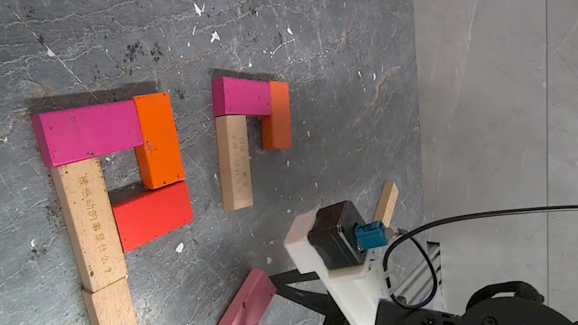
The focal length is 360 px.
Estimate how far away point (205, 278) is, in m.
0.30
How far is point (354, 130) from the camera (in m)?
0.48
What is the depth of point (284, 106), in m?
0.35
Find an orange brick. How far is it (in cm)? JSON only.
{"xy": [159, 156], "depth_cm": 24.8}
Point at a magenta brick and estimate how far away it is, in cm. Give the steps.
Location: (90, 131)
Edges: (38, 142), (139, 121)
Size in pixels = √((139 - 38)² + (142 - 121)²) = 103 px
True size ≈ 6.0 cm
Distance = focal length · true size / size in pixels = 360 · 6.0 / 103 = 21.0 cm
